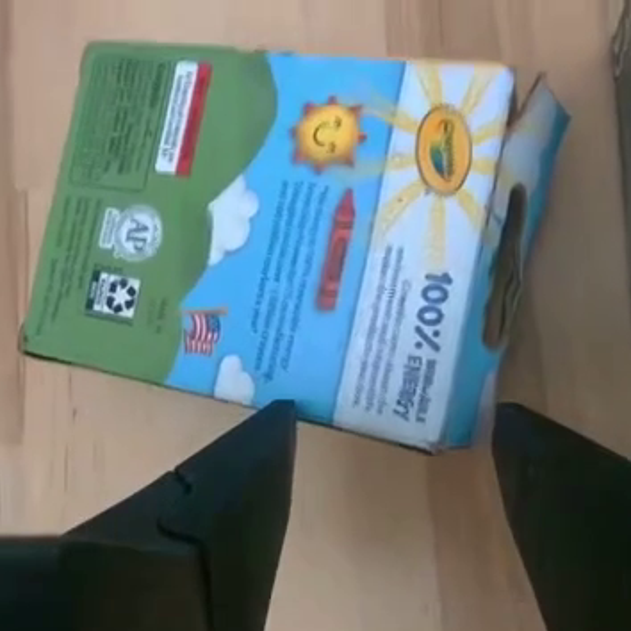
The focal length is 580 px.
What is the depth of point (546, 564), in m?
0.087
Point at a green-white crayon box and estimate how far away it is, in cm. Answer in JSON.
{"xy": [291, 241], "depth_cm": 10.9}
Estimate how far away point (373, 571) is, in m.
0.130
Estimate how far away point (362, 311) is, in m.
0.104
